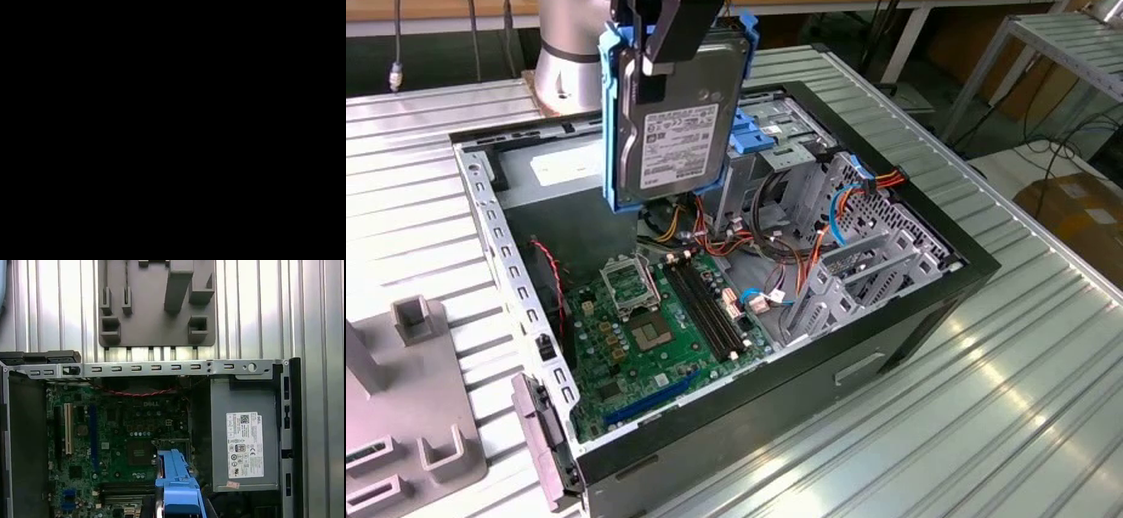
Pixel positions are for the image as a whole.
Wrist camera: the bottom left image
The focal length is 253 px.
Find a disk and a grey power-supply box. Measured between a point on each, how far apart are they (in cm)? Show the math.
Disk: at (174, 502), depth ≈ 11.8 cm
Grey power-supply box: at (245, 444), depth ≈ 29.9 cm
Gap in the image plane ≈ 9.5 cm
Depth gap = 29.9 − 11.8 = 18.1 cm
Total distance = √(gap in the image plane² + depth gap²) = √(9.5² + 18.1²) = 20.4 cm
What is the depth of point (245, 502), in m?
0.447
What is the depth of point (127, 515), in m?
0.432
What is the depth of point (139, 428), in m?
0.429
